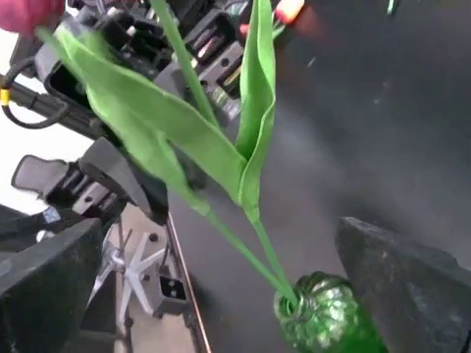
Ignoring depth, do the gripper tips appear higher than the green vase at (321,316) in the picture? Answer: Yes
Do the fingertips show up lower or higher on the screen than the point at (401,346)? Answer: Higher
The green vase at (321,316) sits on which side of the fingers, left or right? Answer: Right
